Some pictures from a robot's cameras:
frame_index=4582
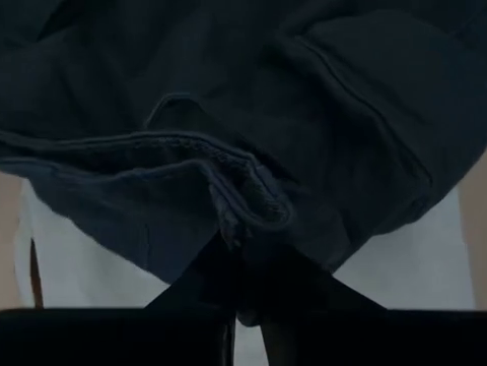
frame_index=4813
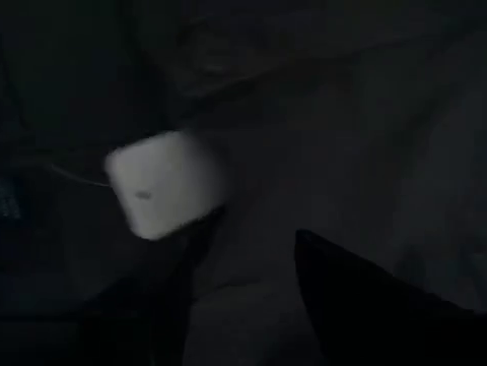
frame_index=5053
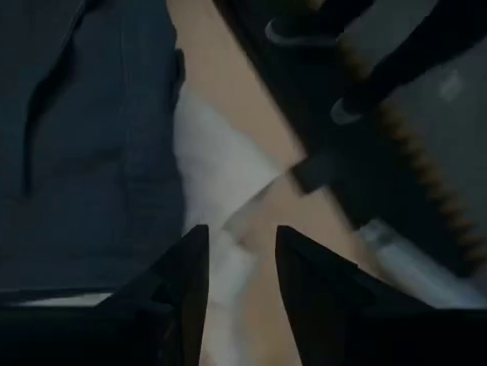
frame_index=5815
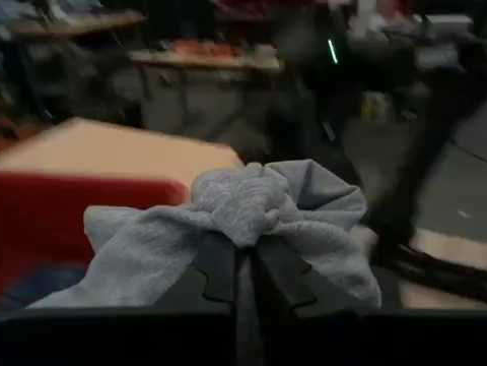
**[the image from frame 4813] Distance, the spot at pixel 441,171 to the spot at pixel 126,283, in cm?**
22.6 cm

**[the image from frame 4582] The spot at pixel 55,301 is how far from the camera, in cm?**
24.4 cm

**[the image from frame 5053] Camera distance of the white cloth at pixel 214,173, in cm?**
26.3 cm

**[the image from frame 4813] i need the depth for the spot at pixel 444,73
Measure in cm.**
20.2 cm

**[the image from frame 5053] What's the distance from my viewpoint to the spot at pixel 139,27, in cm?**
26.3 cm

